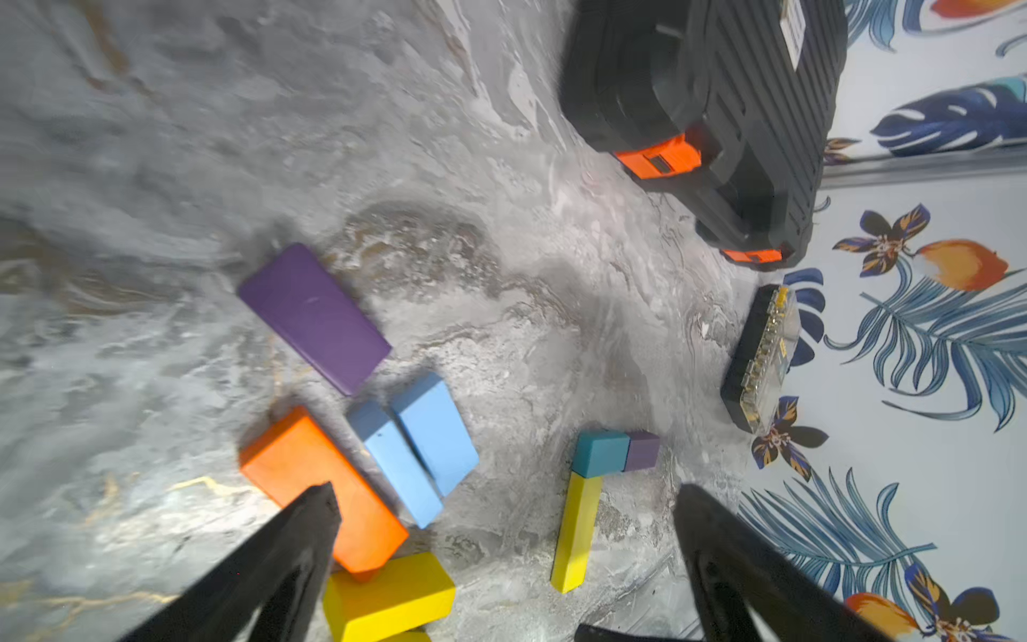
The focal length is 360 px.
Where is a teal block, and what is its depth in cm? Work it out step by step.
Location: (600, 456)
Edges: (601, 432), (601, 475)
Apparent size = 475 - 432 = 43 px
Physical size ~ 3.5 cm
Depth = focal length * physical size / apparent size = 360 * 3.5 / 43 = 29.3 cm
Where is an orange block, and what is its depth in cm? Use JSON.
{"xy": [294, 458], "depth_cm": 15.0}
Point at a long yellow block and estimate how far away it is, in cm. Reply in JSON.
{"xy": [583, 491], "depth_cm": 29.0}
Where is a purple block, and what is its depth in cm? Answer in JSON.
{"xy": [290, 292], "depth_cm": 14.2}
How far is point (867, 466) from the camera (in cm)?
56.5
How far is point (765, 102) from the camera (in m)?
0.275
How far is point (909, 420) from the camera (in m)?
0.545
